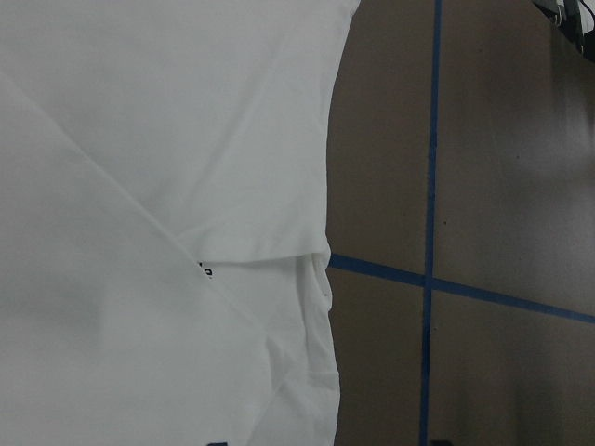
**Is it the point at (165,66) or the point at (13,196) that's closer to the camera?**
the point at (13,196)

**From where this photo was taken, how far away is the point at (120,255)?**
21.6 cm

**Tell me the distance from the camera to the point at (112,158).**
22.0 cm

